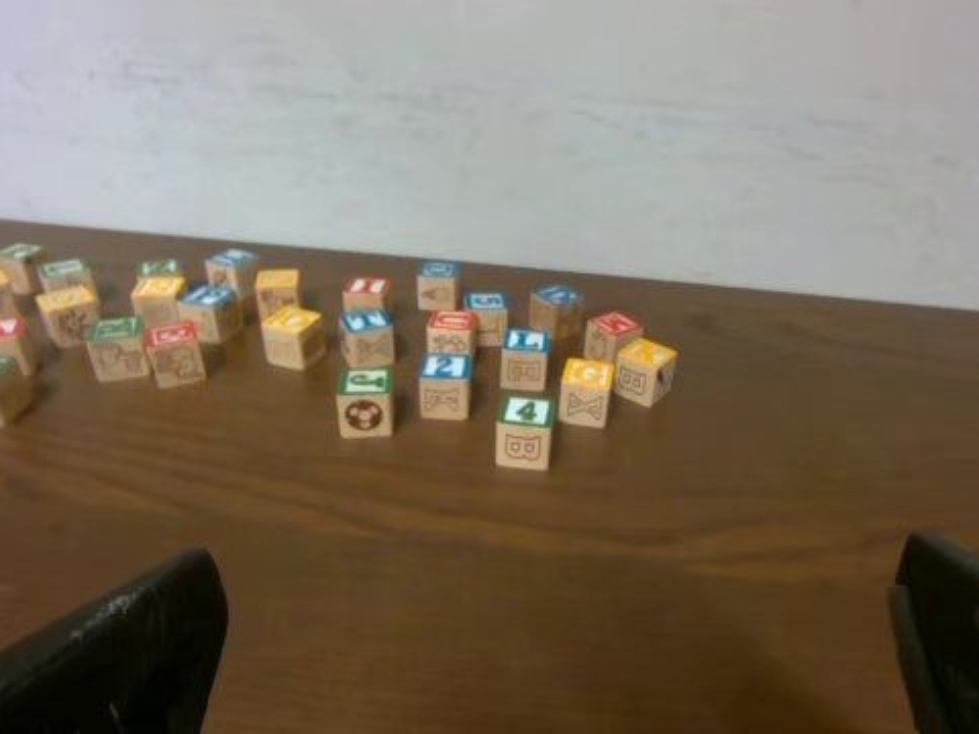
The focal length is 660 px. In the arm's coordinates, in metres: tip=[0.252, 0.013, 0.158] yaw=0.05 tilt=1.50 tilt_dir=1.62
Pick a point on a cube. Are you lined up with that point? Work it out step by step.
Cube: at (645, 359)
Spot straight below the gripper: below the image
Offset right in the image ≈ 0.069 m
Offset up in the image ≈ 0.314 m
Image right, in the arm's axes = (cos(yaw), sin(yaw)) = (cos(0.05), sin(0.05)) = (0.999, 0.050)
Image up, in the arm's axes = (-sin(yaw), cos(yaw)) = (-0.050, 0.999)
Move = offset right × image right + offset up × image up = 0.069 × (0.999, 0.050) + 0.314 × (-0.050, 0.999) = (0.053, 0.317) m
Target = tip + move = (0.252, 0.013) + (0.053, 0.317) = (0.305, 0.330) m
Length of the move = √(0.053² + 0.317²) = 0.321 m
Lined up (within 0.02 m)? 0.321 ≥ 0.02, so no
